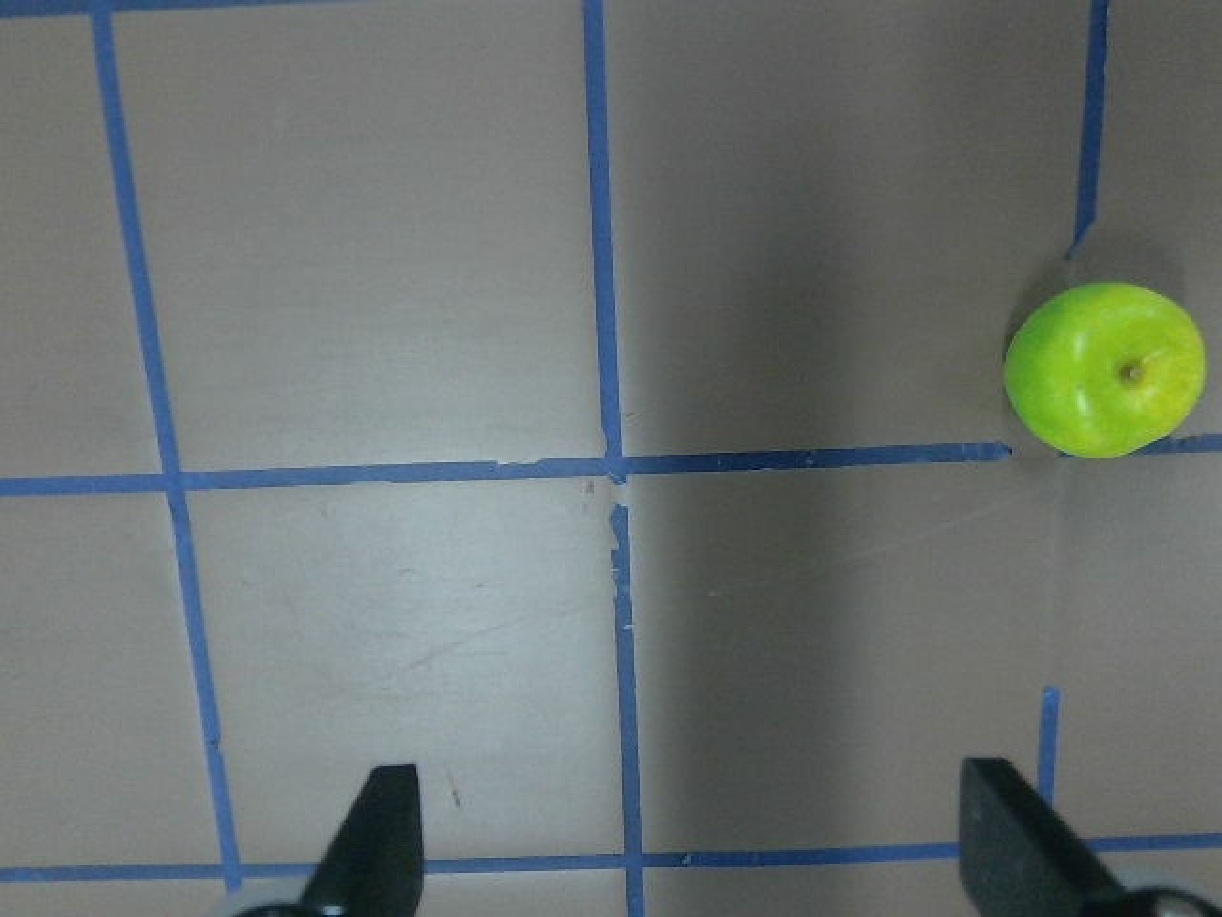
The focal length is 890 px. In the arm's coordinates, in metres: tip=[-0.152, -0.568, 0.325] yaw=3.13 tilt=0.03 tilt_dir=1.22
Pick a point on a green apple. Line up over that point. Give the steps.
Green apple: at (1104, 363)
Spot straight below the gripper: (648, 486)
Offset right in the picture ≈ 0.209 m
Offset up in the picture ≈ 0.062 m
Picture right, in the arm's axes = (cos(yaw), sin(yaw)) = (cos(3.13), sin(3.13)) = (-1.000, 0.012)
Picture up, in the arm's axes = (-sin(yaw), cos(yaw)) = (-0.012, -1.000)
Move = offset right × picture right + offset up × picture up = 0.209 × (-1.000, 0.012) + 0.062 × (-0.012, -1.000) = (-0.210, -0.059) m
Target = tip + move = (-0.152, -0.568) + (-0.210, -0.059) = (-0.362, -0.627) m
Length of the move = √((-0.210)² + (-0.059)²) = 0.218 m
Lined up before the move (within 0.02 m)? 0.218 ≥ 0.02, so no
